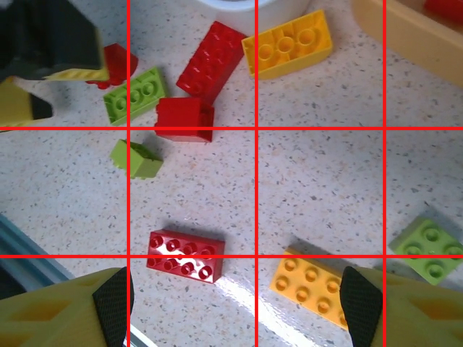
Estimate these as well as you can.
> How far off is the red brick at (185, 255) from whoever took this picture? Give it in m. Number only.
0.231
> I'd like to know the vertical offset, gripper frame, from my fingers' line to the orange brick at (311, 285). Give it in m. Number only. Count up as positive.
-0.088
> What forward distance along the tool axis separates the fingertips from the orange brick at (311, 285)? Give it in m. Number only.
0.079
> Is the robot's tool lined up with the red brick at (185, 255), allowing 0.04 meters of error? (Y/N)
N
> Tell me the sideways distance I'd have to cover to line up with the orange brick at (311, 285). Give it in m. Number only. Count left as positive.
-0.055
